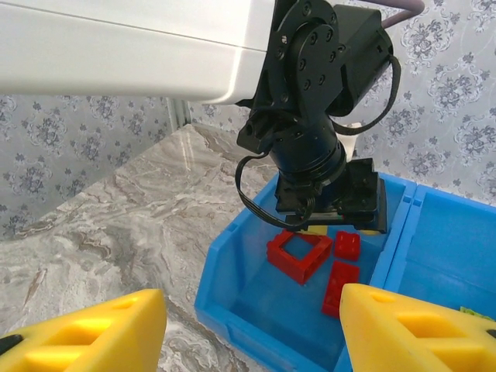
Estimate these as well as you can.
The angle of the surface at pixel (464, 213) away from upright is 5 degrees.
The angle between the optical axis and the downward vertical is 51 degrees.
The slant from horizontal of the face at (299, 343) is 2 degrees.
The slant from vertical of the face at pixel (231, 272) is 1 degree.
